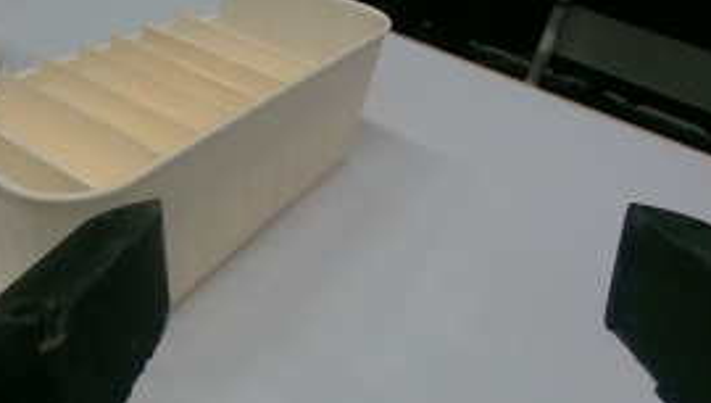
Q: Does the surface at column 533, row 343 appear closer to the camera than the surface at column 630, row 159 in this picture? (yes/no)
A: yes
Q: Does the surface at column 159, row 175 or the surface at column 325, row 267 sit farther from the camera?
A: surface at column 325, row 267
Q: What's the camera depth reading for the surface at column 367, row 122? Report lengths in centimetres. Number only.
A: 41.9
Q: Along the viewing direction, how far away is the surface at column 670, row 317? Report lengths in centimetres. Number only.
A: 8.4
